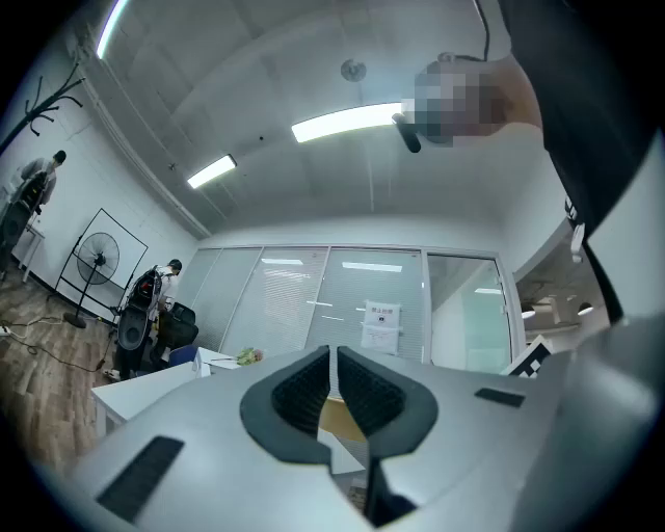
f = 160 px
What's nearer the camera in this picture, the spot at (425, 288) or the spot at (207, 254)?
The spot at (425, 288)
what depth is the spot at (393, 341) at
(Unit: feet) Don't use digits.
Four feet
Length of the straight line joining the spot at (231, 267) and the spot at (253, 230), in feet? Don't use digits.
Three feet
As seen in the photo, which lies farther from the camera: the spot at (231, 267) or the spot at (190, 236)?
The spot at (190, 236)
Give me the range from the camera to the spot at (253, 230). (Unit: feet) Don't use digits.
Nine feet
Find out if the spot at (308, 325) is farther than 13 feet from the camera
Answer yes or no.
No
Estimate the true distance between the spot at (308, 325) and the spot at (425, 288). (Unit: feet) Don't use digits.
Four feet
